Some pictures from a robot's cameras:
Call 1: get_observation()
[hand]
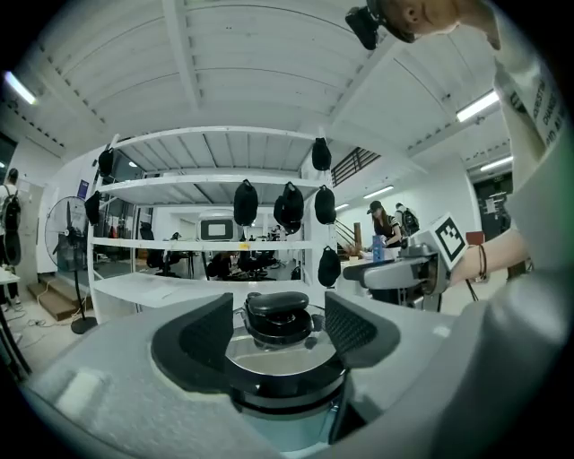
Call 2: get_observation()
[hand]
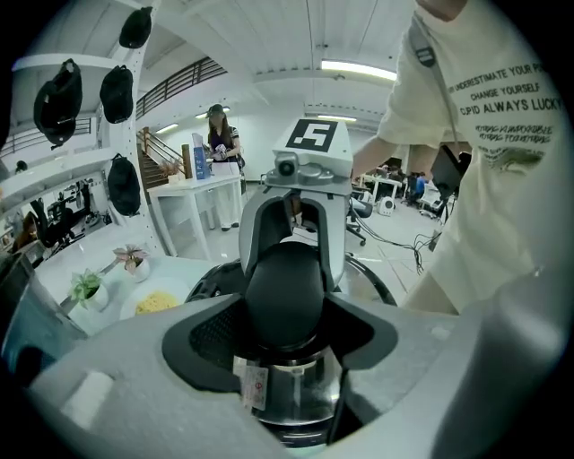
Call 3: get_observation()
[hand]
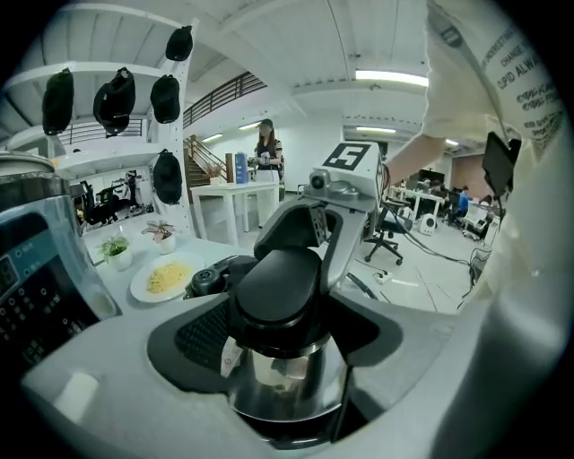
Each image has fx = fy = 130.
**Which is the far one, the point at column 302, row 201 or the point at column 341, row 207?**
the point at column 302, row 201

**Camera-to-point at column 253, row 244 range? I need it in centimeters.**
173.7 centimetres

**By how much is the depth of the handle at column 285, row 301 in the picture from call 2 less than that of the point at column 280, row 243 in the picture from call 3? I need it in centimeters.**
9.3 centimetres

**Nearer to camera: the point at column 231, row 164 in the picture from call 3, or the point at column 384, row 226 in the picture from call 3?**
the point at column 384, row 226 in the picture from call 3

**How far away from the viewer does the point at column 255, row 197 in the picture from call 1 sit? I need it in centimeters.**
75.2 centimetres

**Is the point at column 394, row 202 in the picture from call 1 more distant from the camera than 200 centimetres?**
yes

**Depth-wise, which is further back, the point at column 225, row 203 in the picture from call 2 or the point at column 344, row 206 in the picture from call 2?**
the point at column 225, row 203 in the picture from call 2

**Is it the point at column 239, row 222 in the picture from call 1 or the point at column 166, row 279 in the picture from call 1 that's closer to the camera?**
the point at column 239, row 222 in the picture from call 1

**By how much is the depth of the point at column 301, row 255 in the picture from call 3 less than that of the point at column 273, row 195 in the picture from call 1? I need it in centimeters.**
103.5 centimetres

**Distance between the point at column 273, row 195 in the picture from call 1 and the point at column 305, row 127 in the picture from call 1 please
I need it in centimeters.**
132.0 centimetres

